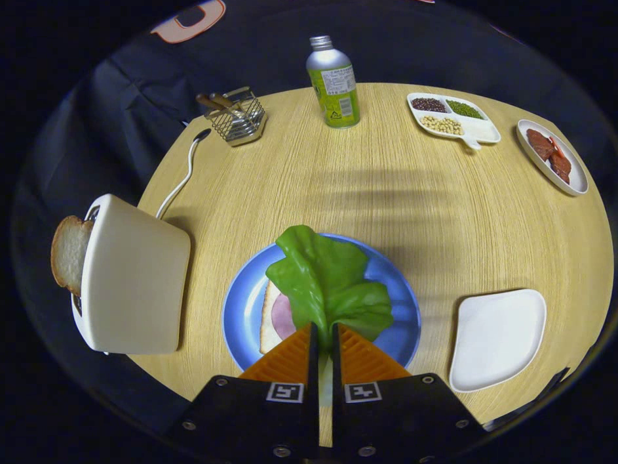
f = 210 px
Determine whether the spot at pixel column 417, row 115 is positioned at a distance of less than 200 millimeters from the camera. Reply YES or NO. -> NO
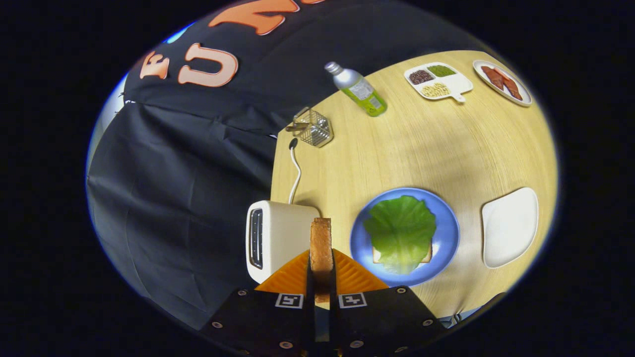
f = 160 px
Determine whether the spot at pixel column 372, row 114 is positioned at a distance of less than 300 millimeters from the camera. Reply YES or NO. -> NO
